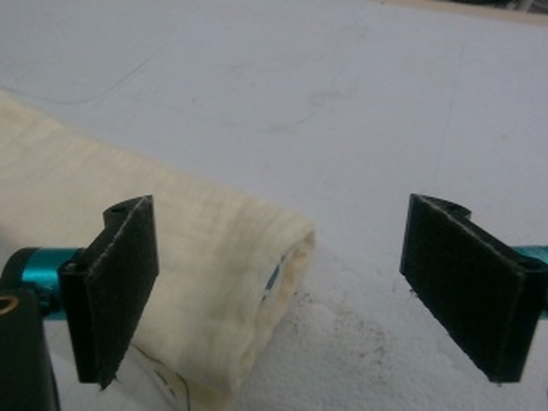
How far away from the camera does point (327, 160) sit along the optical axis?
0.201 meters

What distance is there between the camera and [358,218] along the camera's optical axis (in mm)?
176

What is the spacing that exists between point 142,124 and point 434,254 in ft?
0.601

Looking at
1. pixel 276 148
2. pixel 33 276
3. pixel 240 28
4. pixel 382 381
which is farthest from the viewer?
pixel 240 28

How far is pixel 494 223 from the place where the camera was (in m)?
0.176

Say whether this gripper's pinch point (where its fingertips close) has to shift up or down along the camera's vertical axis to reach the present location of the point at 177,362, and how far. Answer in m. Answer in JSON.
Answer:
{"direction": "down", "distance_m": 0.043}

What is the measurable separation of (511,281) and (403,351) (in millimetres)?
79

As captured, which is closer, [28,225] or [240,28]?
[28,225]

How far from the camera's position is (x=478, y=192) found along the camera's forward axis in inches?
7.40

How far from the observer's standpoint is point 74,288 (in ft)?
0.209

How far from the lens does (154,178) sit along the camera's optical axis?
0.532 ft

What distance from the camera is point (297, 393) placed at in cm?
12.7

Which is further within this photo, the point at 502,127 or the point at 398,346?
the point at 502,127

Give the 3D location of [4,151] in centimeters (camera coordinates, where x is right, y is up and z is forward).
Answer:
(-13.7, 2.8, 17.7)

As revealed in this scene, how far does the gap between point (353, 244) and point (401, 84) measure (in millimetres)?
134

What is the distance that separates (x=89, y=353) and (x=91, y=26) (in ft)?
1.065

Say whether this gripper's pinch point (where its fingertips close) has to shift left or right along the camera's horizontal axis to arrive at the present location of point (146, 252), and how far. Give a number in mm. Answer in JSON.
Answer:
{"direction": "left", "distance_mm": 32}

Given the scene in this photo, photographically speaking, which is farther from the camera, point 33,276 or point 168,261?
point 168,261

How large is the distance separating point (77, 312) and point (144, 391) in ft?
0.247

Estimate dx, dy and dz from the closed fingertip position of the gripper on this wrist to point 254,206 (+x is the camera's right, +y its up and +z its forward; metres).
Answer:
(-0.007, 0.006, 0.032)

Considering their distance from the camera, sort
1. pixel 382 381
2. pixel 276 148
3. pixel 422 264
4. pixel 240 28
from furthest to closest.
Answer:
pixel 240 28, pixel 276 148, pixel 382 381, pixel 422 264

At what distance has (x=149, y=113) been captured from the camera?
22.5 cm

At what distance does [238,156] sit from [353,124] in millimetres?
71

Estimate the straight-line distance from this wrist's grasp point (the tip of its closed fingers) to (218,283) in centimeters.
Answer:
3.2

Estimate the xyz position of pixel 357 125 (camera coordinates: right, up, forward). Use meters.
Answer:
(0.047, 0.046, 0.220)

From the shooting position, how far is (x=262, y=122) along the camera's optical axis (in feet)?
0.725

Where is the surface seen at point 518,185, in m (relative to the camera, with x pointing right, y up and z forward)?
(0.118, 0.010, 0.191)
